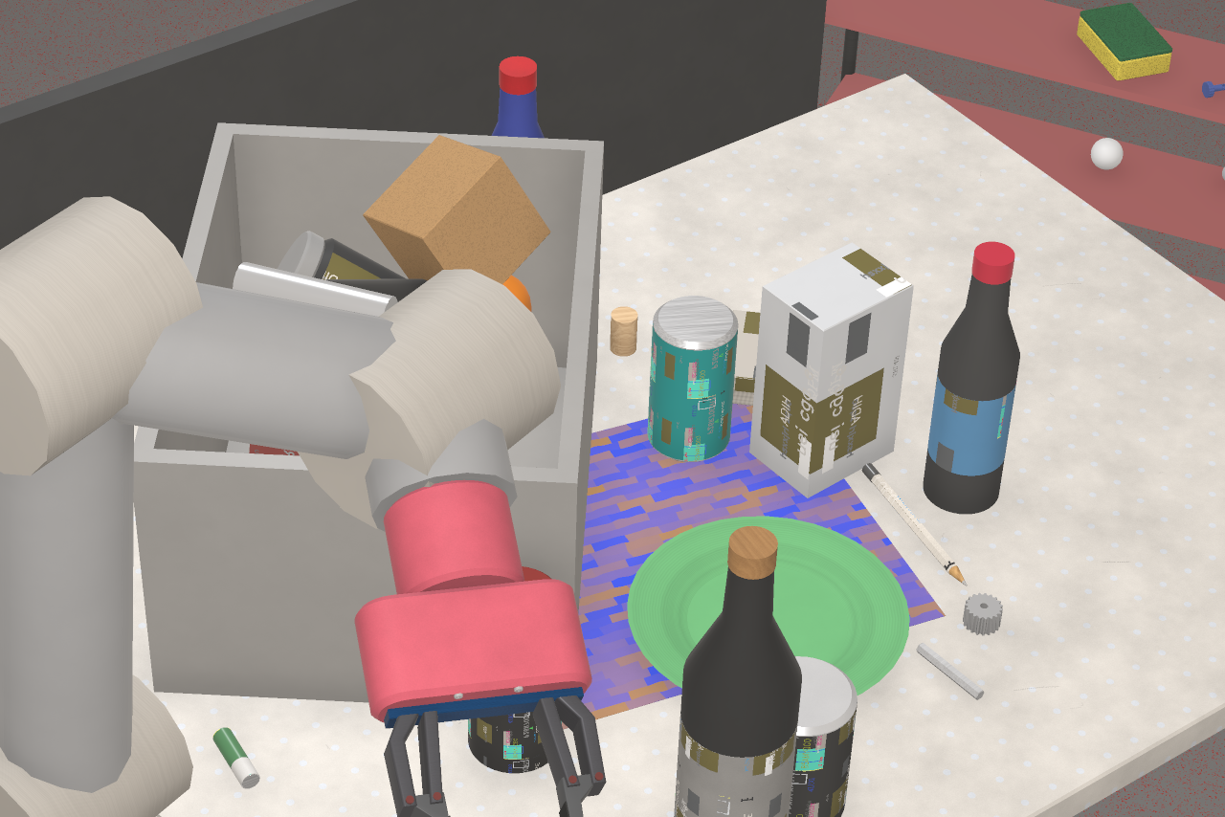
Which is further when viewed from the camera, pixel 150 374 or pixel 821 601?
pixel 821 601

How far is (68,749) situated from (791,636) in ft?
1.955

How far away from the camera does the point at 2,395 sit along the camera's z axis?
4.918 ft

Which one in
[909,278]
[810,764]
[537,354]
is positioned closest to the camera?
[537,354]

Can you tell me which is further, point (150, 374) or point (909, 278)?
point (909, 278)

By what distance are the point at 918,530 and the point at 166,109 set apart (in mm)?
710

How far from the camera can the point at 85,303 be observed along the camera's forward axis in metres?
1.502

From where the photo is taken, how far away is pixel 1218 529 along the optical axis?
2.216m

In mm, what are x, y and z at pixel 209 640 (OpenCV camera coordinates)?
(-285, 164, 2015)

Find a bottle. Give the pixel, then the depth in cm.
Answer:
[740, 697], 178.7 cm

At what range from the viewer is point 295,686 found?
6.695 ft

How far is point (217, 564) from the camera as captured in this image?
1.967 metres

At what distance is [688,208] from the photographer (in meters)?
2.520

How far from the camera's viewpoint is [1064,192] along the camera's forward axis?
2.554m

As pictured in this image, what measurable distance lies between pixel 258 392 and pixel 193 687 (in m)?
0.533

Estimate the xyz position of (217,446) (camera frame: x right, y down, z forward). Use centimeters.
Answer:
(-30.5, 2.9, 220.3)

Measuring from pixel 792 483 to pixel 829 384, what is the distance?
10.9 centimetres

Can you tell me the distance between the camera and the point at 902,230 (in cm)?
250.4
